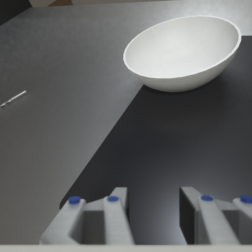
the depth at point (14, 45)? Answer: 66.5 centimeters
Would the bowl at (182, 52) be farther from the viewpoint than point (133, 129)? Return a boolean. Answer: true
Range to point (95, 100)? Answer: 36.4 centimeters
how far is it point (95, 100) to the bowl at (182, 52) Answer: 16.8 centimeters
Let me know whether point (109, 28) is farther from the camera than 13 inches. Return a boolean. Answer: true
